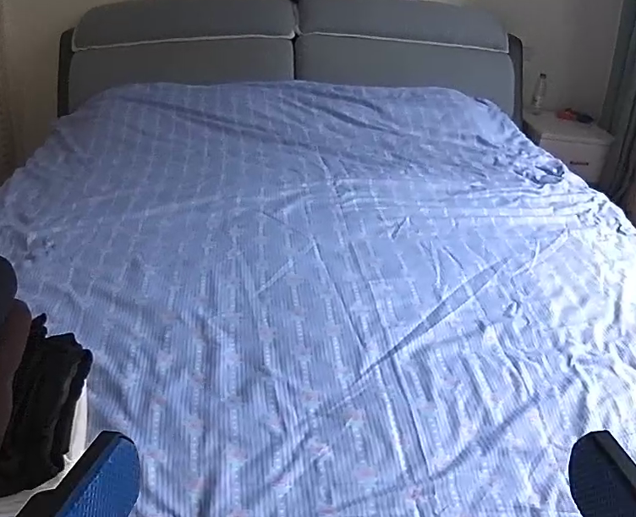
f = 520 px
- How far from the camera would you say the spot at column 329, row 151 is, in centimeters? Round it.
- Estimated at 143 centimeters.
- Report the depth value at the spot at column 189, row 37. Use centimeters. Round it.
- The depth is 182 centimeters.
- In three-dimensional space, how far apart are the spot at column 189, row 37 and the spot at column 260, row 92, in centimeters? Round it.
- approx 42 centimeters
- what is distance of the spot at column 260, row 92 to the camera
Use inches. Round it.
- I'd say 68 inches.
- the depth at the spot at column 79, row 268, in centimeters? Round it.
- Roughly 92 centimeters.
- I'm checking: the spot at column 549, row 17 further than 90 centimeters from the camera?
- Yes.
